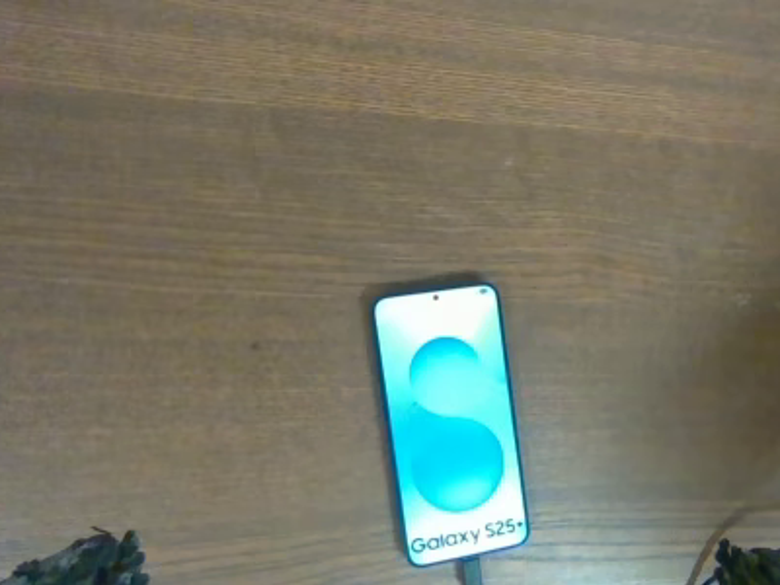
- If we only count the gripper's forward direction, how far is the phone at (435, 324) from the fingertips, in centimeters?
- The phone at (435, 324) is 26.2 cm ahead.
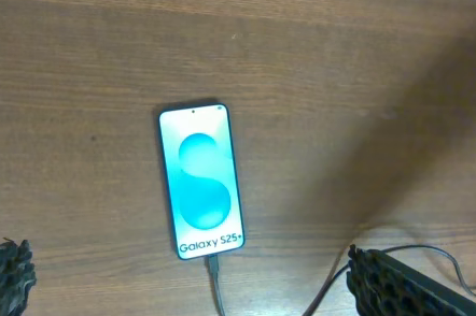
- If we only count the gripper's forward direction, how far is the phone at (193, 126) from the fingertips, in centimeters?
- The phone at (193, 126) is 26.2 cm ahead.
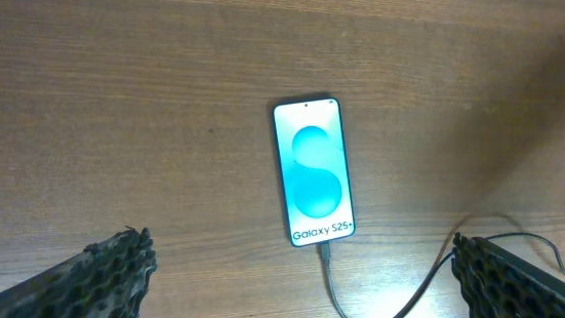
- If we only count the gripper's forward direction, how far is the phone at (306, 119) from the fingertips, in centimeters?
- The phone at (306, 119) is 26.2 cm ahead.
